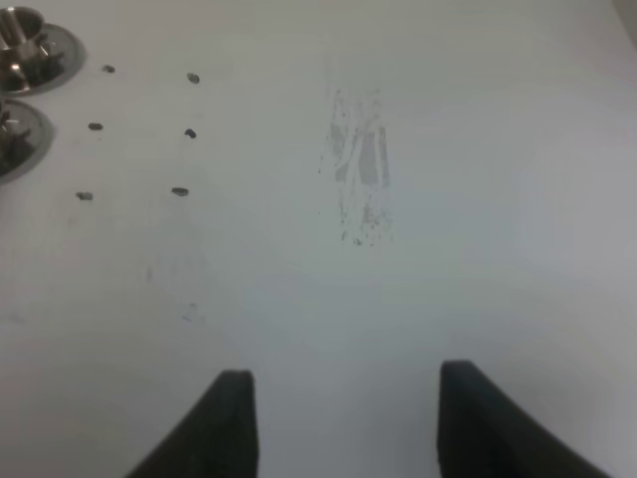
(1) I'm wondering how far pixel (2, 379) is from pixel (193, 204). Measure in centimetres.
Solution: Close to 17.0 centimeters.
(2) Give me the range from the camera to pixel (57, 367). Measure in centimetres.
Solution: I'd estimate 37.6 centimeters.
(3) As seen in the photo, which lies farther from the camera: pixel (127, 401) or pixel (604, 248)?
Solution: Pixel (604, 248), it's more distant.
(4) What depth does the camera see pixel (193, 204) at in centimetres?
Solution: Close to 45.4 centimeters.
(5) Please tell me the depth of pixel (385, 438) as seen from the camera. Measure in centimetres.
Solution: 35.4 centimeters or so.
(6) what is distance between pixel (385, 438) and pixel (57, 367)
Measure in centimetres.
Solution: 20.4 centimeters or so.
